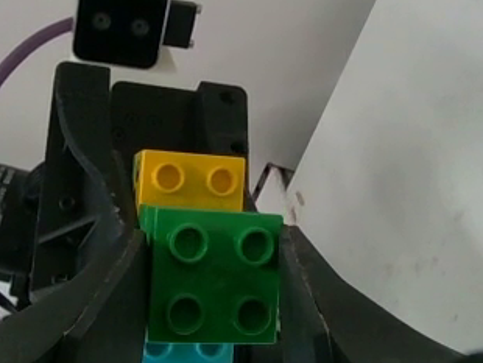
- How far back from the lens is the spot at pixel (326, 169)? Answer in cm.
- 60.8 centimeters, roughly.
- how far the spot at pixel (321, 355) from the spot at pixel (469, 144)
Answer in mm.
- roughly 353 millimeters
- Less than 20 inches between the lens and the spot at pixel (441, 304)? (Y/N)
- Y
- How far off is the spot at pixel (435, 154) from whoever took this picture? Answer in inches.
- That's 17.1 inches.
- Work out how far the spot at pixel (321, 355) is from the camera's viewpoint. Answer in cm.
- Looks like 7.7 centimeters.
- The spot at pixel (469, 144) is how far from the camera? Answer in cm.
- About 39.9 centimeters from the camera.
